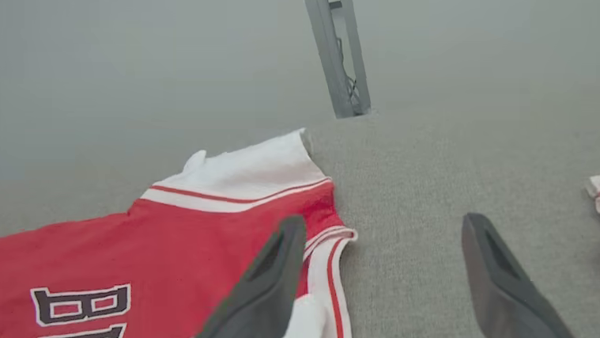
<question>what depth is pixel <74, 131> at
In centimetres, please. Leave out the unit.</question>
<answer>83.5</answer>
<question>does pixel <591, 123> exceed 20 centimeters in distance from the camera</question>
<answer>Yes</answer>
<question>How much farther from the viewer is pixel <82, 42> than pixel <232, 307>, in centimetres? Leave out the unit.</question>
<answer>66.3</answer>
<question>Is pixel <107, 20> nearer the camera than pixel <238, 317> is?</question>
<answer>No</answer>
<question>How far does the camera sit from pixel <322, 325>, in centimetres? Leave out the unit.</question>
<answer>18.5</answer>
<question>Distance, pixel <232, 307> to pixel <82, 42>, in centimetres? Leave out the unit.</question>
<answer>78.4</answer>
